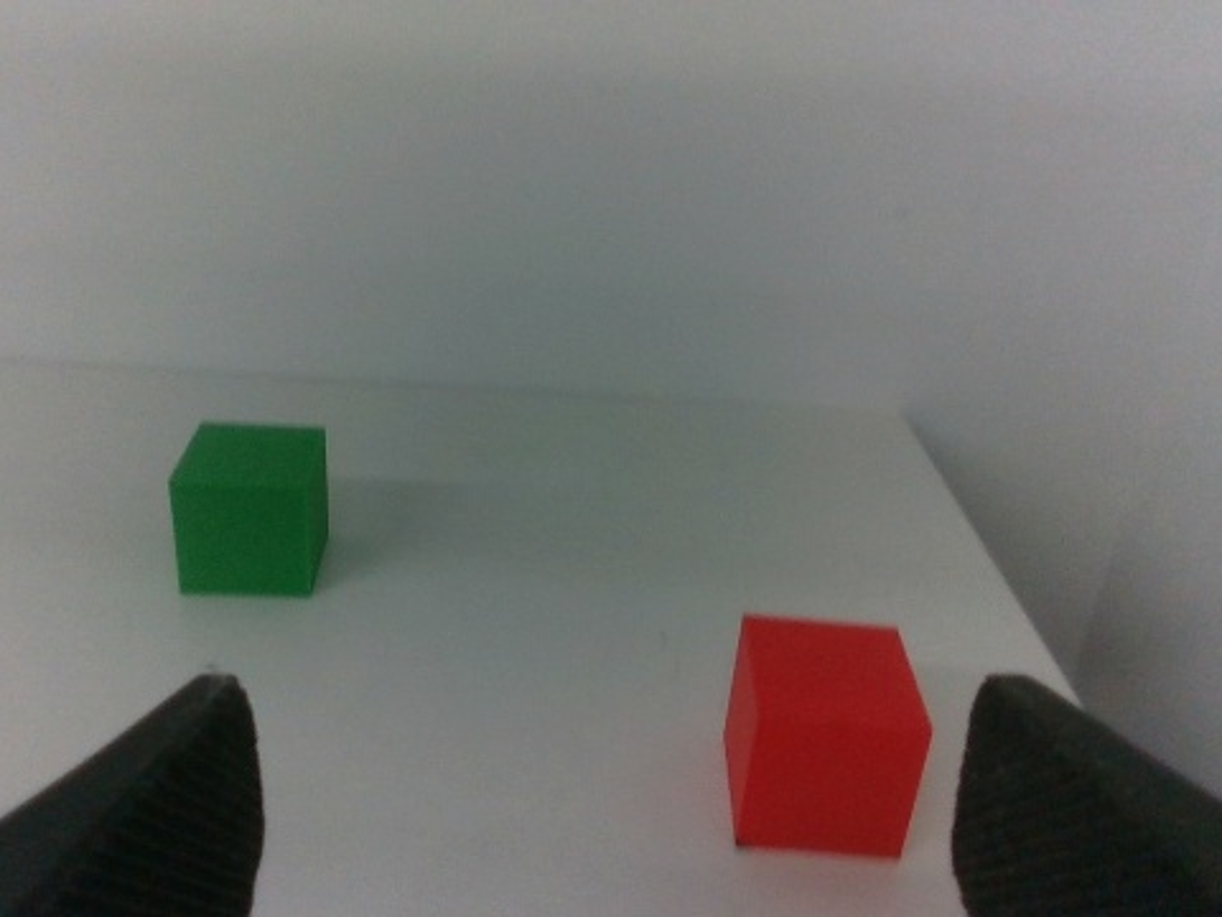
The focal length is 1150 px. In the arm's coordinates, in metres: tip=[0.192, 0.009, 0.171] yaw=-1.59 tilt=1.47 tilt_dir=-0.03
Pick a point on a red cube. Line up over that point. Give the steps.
Red cube: at (828, 734)
Where the gripper would land: below the picture
Gap right in the picture ≈ 0.085 m
Gap up in the picture ≈ 0.171 m
Picture right, in the arm's axes = (cos(yaw), sin(yaw)) = (cos(-1.59), sin(-1.59)) = (-0.019, -1.000)
Picture up, in the arm's axes = (-sin(yaw), cos(yaw)) = (1.000, -0.019)
Move = gap right · picture right + gap up · picture up = 0.085 · (-0.019, -1.000) + 0.171 · (1.000, -0.019) = (0.169, -0.088) m
New position = tip + move = (0.192, 0.009) + (0.169, -0.088) = (0.361, -0.079) m
Length of the move = √(0.169² + (-0.088)²) = 0.191 m
Already lined up (within 0.02 m)? 0.191 ≥ 0.02, so no
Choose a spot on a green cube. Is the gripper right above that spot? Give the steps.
Green cube: at (250, 513)
Where the gripper would land: below the picture
Gap right in the picture ≈ -0.110 m
Gap up in the picture ≈ 0.290 m
Picture right, in the arm's axes = (cos(yaw), sin(yaw)) = (cos(-1.59), sin(-1.59)) = (-0.019, -1.000)
Picture up, in the arm's axes = (-sin(yaw), cos(yaw)) = (1.000, -0.019)
Move = gap right · picture right + gap up · picture up = -0.110 · (-0.019, -1.000) + 0.290 · (1.000, -0.019) = (0.292, 0.104) m
New position = tip + move = (0.192, 0.009) + (0.292, 0.104) = (0.484, 0.113) m
Length of the move = √(0.292² + 0.104²) = 0.310 m
Lined up (within 0.02 m)? 0.310 ≥ 0.02, so no
